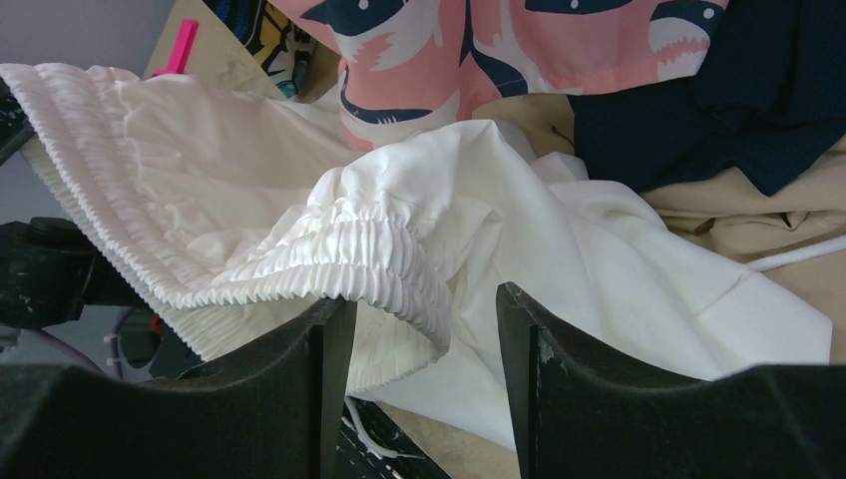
Can you tell if the pink patterned garment at (486,54) is to the left of your hand?
no
jaws right of the white fabric at (221,195)?
yes
Suppose the gripper extends 3cm forward. Do the fingertips end up beyond the point level with the white fabric at (221,195)?
no
Should the white fabric at (221,195) go down or up in the frame in order to reach the pink patterned garment at (486,54)?
up
